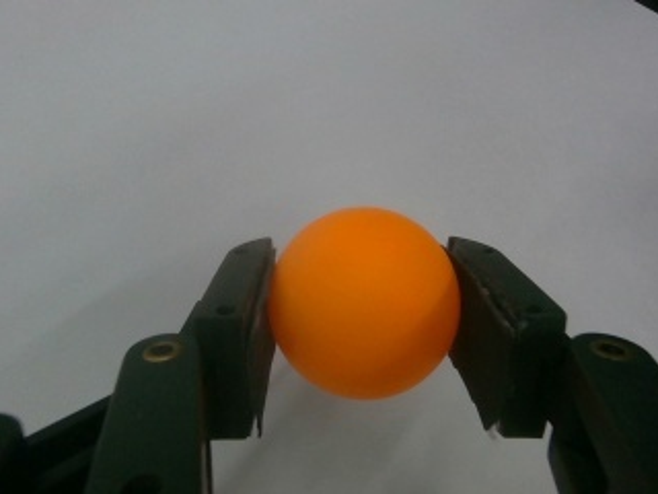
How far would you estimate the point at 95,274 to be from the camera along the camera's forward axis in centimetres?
14.2

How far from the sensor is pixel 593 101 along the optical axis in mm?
255

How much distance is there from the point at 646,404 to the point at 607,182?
7.78 inches

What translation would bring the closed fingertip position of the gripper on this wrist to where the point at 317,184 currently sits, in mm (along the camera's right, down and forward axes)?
(-11, -33, 68)

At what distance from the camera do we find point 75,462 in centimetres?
6.1

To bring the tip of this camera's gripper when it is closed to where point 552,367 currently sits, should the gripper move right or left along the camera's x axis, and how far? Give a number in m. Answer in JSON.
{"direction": "right", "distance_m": 0.028}

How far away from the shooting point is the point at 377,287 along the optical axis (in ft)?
0.242

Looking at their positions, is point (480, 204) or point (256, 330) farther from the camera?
point (480, 204)

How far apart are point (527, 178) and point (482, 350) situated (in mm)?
155

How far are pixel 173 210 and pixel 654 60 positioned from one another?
32.0cm

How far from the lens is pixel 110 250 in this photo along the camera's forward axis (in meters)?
0.148

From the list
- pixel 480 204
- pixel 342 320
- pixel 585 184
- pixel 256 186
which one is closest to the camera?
pixel 342 320

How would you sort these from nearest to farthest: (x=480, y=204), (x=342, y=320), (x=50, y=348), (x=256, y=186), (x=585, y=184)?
(x=342, y=320), (x=50, y=348), (x=256, y=186), (x=480, y=204), (x=585, y=184)

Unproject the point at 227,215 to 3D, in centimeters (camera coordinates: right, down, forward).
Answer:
(-3.8, -1.2, 16.5)

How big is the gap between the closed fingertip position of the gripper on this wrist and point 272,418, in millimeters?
52

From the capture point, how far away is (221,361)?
71 mm

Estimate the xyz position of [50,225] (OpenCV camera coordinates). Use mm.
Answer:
(-94, -7, 148)

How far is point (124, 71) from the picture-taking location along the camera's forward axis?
7.56 inches

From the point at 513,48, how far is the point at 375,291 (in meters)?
0.252

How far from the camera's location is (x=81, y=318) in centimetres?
13.4

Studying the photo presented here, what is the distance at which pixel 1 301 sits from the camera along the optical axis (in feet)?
0.432

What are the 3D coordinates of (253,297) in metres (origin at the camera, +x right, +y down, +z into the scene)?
(-0.013, 0.009, 0.078)

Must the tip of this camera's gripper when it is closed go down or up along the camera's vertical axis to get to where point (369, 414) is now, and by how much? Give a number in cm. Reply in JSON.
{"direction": "down", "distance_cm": 4.4}

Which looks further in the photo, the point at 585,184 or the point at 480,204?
the point at 585,184

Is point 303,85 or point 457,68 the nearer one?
point 303,85

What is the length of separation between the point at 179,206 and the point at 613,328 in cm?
17.1

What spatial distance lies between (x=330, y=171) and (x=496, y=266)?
0.113 meters
